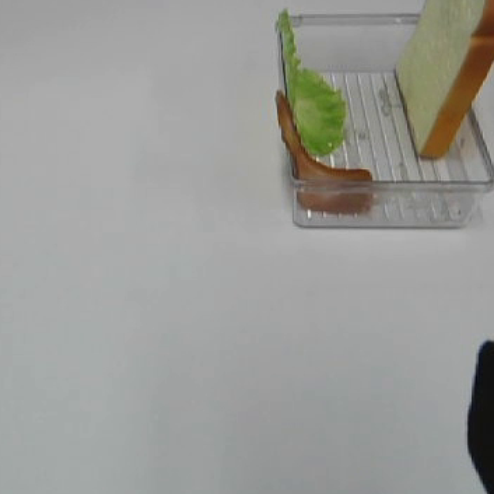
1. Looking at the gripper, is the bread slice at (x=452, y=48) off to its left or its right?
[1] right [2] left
[1]
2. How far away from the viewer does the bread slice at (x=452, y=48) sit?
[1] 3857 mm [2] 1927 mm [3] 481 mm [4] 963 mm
[3]
